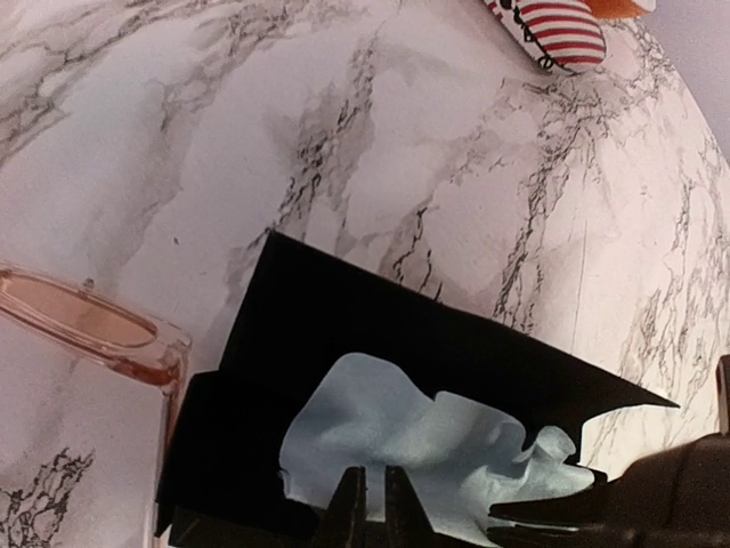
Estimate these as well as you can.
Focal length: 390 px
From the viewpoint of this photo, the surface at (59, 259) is 0.098 metres away.
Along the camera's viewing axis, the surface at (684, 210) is 0.238 metres out.
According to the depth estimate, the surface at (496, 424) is 0.122 metres from the camera.
